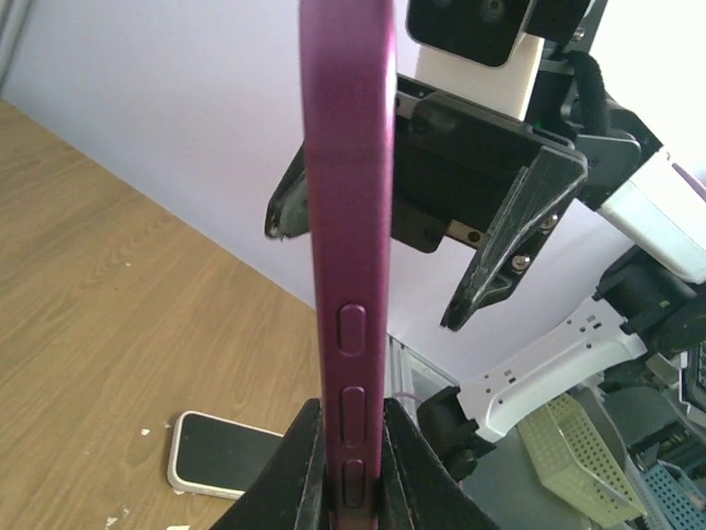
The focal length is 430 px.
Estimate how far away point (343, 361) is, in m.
0.056
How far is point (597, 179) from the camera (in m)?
0.266
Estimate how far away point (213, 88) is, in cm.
63.6
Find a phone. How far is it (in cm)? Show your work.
Location: (218, 455)
Endpoints: (211, 495), (231, 420)
Span in the image = √((231 − 211)² + (495 − 420)²) = 78 px
Actual span ≈ 7.6 cm
Distance from the camera = focal length × actual span / span in the image = 430 × 7.6 / 78 = 41.9 cm
